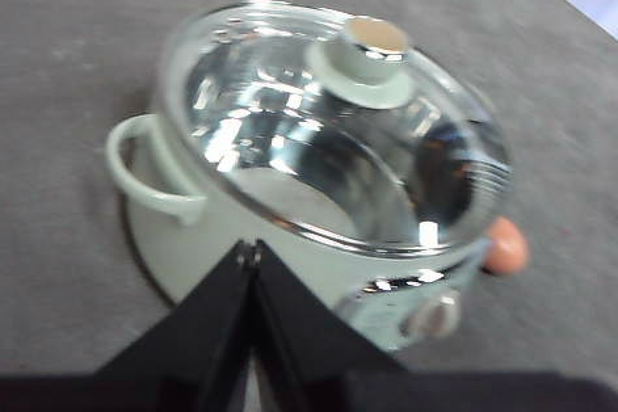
| hand lateral shift for the lid near (288,126) (millimeters) | right 31 |
| approach-axis distance from the jaw tips to the lid near (288,126) (millimeters) | 349 |
| the egg near (507,257) lateral side relative to the gripper | right |
| the egg near (507,257) approach-axis distance ahead of gripper (millimeters) | 316 |
